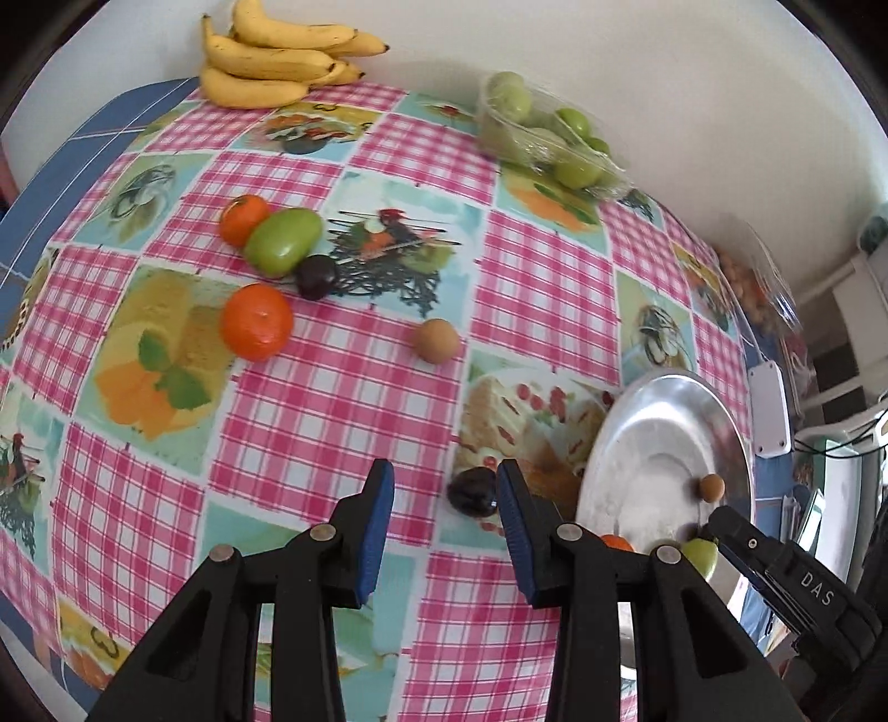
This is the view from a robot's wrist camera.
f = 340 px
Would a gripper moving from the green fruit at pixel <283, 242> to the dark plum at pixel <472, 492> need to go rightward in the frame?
yes

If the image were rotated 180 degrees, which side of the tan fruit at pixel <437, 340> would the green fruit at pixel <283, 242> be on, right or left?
right

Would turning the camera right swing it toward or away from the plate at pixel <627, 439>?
toward

